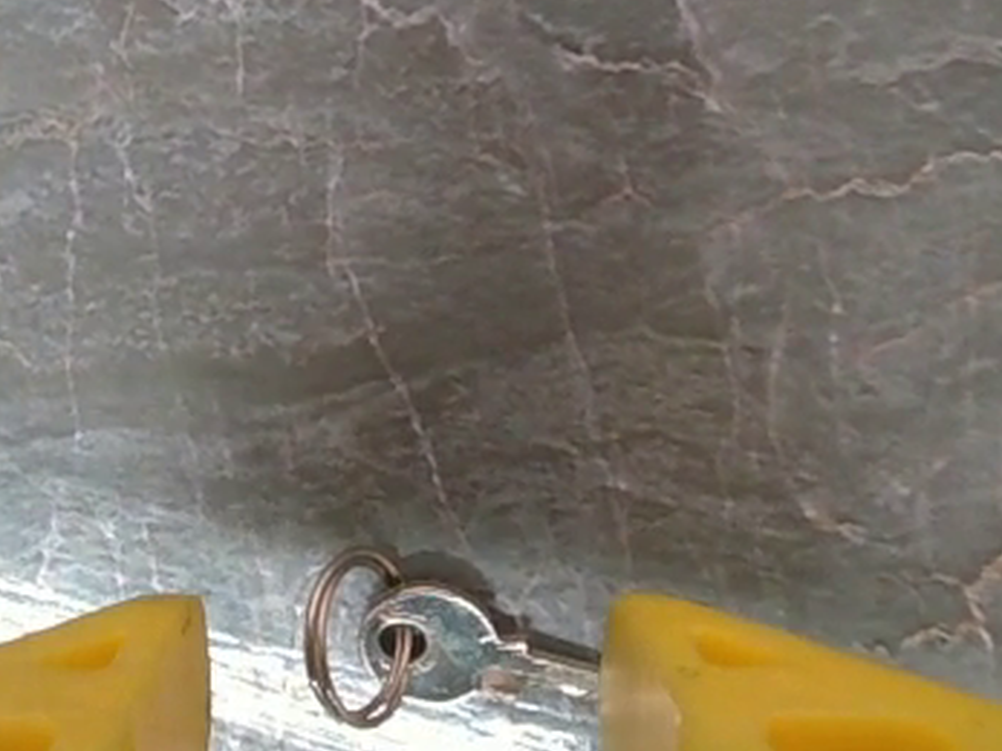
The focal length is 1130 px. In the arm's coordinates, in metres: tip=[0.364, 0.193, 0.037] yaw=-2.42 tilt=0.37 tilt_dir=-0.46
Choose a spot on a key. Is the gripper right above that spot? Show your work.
Key: at (477, 648)
Going straight down, the gripper lands at: (434, 552)
Gap right in the image ~ 0.004 m
Gap up in the image ~ -0.010 m
Image right, in the arm's axes = (cos(yaw), sin(yaw)) = (cos(-2.42), sin(-2.42)) = (-0.751, -0.661)
Image up, in the arm's axes = (-sin(yaw), cos(yaw)) = (0.661, -0.751)
Move = gap right * image right + gap up * image up = 0.004 * (-0.751, -0.661) + (-0.010) * (0.661, -0.751) = (-0.010, 0.005) m
Target = tip + move = (0.364, 0.193) + (-0.010, 0.005) = (0.354, 0.198) m
Length of the move = sqrt((-0.010)**2 + 0.005**2) = 0.011 m
Lined up (within 0.02 m)? 0.011 < 0.02, so yes
